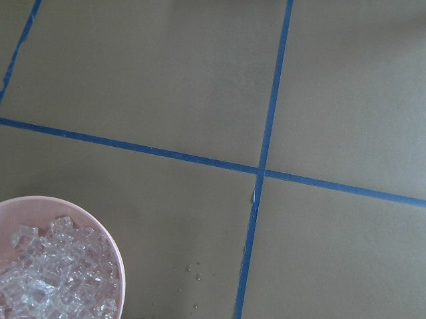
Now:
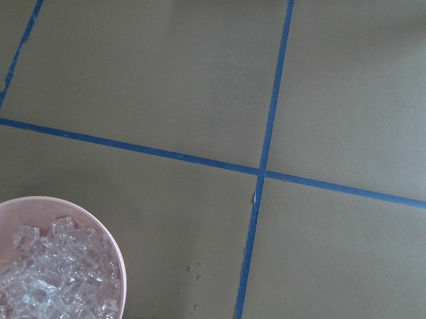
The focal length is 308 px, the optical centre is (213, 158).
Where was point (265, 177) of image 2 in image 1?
[265, 177]
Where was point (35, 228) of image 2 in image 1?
[34, 228]
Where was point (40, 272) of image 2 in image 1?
[38, 272]
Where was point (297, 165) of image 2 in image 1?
[297, 164]
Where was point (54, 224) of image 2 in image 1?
[52, 224]
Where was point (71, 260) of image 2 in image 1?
[70, 259]
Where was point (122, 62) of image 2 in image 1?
[120, 61]
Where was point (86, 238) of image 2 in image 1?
[85, 238]
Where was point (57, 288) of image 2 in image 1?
[56, 287]
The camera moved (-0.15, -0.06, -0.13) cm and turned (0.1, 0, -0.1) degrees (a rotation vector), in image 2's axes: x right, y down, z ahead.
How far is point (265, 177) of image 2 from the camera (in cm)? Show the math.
Match in image 1: (265, 177)
Lens distortion: small
Corrected for the turn = (265, 177) rotated by (-0.1, 0, 0.1) degrees = (265, 178)
Disparity in y = 178 - 177 = 1 px, too small to triangulate
Depth by eye ≈ 44.2 cm
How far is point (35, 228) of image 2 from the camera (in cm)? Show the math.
Match in image 1: (34, 228)
Lens distortion: small
Corrected for the turn = (34, 228) rotated by (-0.1, 0, 0.1) degrees = (34, 228)
Disparity in x = 34 - 35 = -1 px, too small to triangulate
Depth by eye ≈ 38.8 cm
